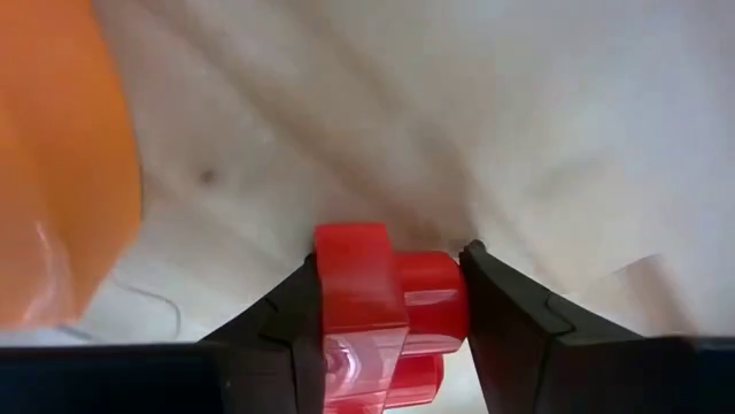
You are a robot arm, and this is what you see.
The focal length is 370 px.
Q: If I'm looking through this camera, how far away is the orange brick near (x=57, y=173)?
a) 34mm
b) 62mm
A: b
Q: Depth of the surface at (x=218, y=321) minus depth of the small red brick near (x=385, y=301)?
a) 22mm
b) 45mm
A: b
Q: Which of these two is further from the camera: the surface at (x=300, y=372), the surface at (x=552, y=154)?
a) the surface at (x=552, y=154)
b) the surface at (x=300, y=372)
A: a
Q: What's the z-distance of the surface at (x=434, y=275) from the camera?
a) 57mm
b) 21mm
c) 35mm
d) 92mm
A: d
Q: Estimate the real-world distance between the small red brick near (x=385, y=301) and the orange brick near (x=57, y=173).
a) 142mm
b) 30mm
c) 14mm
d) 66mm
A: d
